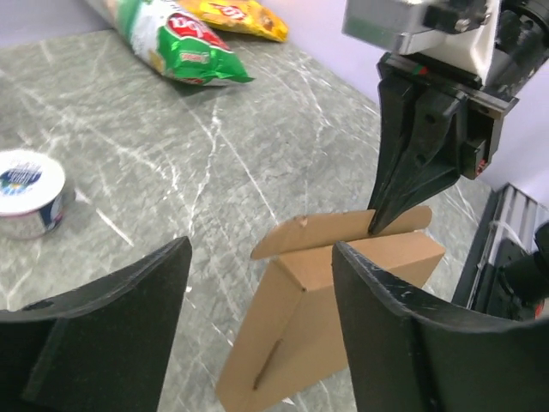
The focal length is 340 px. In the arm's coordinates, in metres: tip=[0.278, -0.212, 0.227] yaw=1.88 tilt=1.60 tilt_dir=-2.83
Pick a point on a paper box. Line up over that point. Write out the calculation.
Paper box: pixel (288, 347)
Going straight down, the gripper lands at: (196, 374)
Offset right in the picture ≈ 0.043 m
Offset up in the picture ≈ -0.012 m (measured in the arm's xy plane; from this camera angle, the point appears above the landing spot)
Picture right, in the arm's axes = (cos(yaw), sin(yaw)) = (cos(1.88), sin(1.88)) = (-0.304, 0.953)
Picture up, in the arm's axes = (-sin(yaw), cos(yaw)) = (-0.953, -0.304)
Move = offset right · picture right + offset up · picture up = 0.043 · (-0.304, 0.953) + (-0.012) · (-0.953, -0.304) = (-0.002, 0.045) m
Goal = tip + move = (0.278, -0.212) + (-0.002, 0.045) = (0.276, -0.167) m
Distance to move = √((-0.002)² + 0.045²) = 0.045 m
Lined up to begin with (within 0.02 m)? 0.045 ≥ 0.02, so no
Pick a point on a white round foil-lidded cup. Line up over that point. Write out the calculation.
White round foil-lidded cup: pixel (31, 176)
Going straight down, the gripper lands at: (196, 374)
Offset right in the picture ≈ -0.178 m
Offset up in the picture ≈ 0.130 m
Picture right, in the arm's axes = (cos(yaw), sin(yaw)) = (cos(1.88), sin(1.88)) = (-0.304, 0.953)
Picture up, in the arm's axes = (-sin(yaw), cos(yaw)) = (-0.953, -0.304)
Move = offset right · picture right + offset up · picture up = -0.178 · (-0.304, 0.953) + 0.130 · (-0.953, -0.304) = (-0.070, -0.209) m
Goal = tip + move = (0.278, -0.212) + (-0.070, -0.209) = (0.208, -0.421) m
Distance to move = √((-0.070)² + (-0.209)²) = 0.220 m
Lined up to begin with (within 0.02 m)? 0.220 ≥ 0.02, so no
